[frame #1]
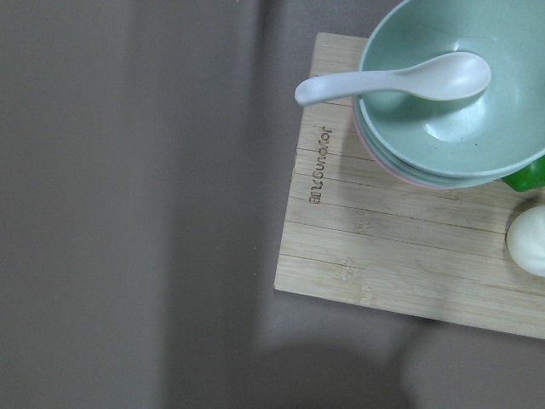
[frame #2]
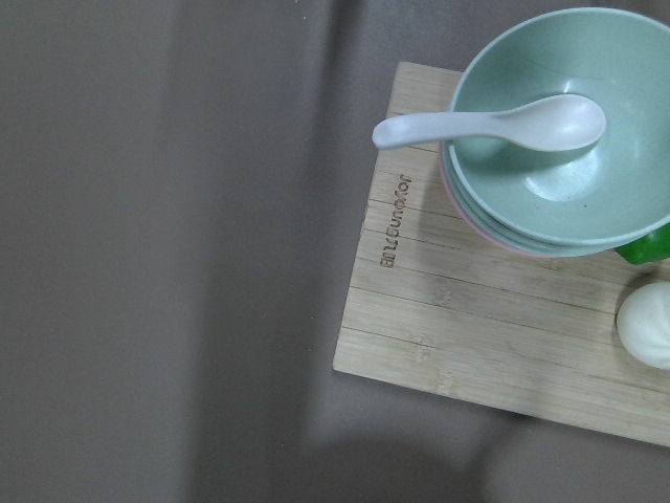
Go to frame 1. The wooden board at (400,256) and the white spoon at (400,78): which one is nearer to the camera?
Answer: the white spoon
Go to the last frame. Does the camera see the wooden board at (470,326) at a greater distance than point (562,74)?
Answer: yes
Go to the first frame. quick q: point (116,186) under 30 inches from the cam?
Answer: yes
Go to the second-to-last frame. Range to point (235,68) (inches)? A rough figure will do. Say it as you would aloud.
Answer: fifteen inches
